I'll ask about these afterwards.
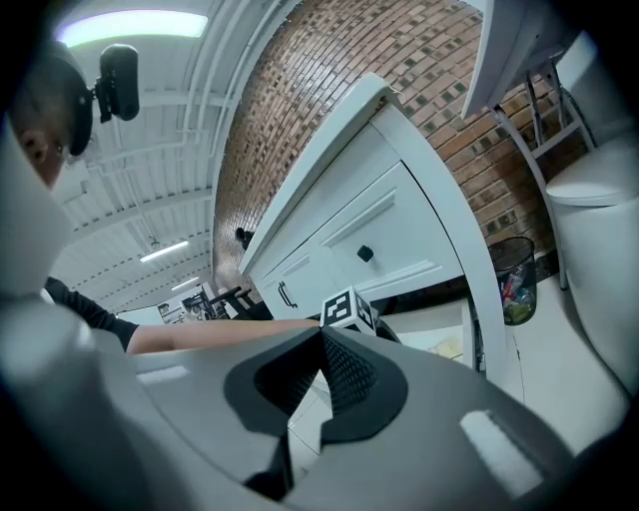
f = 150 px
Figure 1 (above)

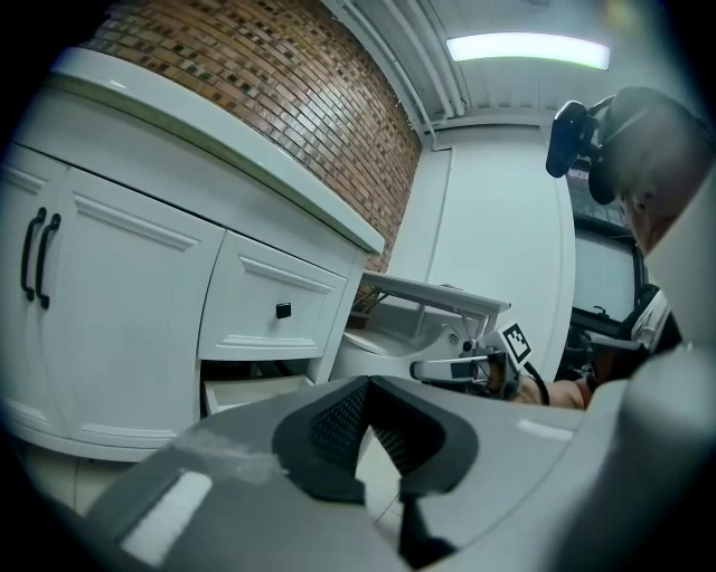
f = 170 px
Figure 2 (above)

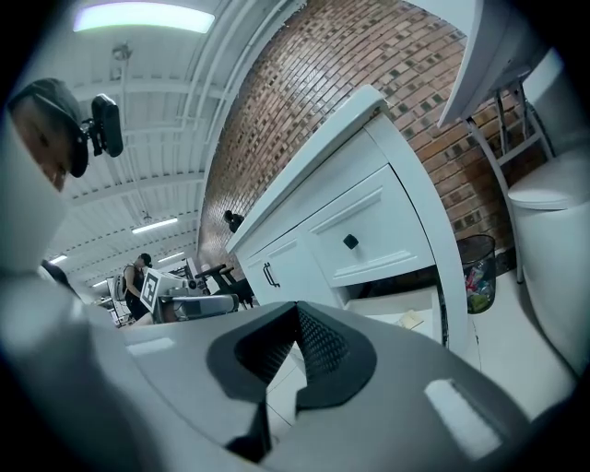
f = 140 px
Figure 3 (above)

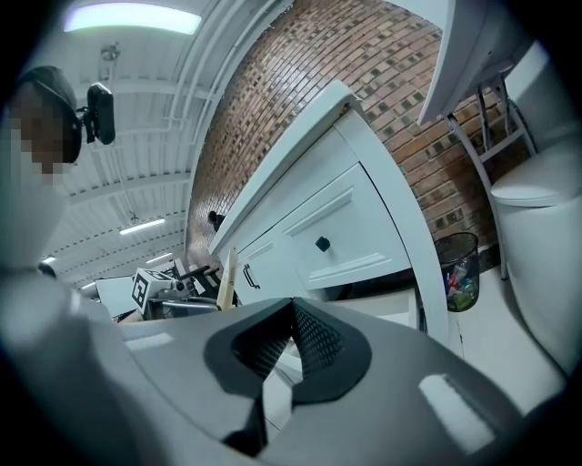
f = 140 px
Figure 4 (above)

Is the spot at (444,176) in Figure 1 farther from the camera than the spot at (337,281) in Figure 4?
nope
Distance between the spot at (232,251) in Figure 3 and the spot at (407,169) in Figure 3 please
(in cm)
around 90.2 centimetres
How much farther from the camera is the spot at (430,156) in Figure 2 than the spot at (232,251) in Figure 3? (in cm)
57.4 centimetres
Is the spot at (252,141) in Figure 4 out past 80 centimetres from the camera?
yep
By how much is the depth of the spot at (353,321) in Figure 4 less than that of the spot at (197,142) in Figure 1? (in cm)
138.3 centimetres
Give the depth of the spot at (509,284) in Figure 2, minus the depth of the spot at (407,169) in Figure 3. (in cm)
68.5 centimetres
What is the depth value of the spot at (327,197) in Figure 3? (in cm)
around 33.3 centimetres
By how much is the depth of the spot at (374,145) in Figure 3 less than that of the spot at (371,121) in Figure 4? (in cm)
27.3 centimetres
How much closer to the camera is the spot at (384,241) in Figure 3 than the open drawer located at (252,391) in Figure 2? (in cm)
6.2 centimetres
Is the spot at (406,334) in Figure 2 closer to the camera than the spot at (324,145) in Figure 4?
nope
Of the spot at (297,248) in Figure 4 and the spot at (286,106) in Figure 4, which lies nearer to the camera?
the spot at (297,248) in Figure 4
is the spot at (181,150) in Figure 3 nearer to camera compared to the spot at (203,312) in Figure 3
nope
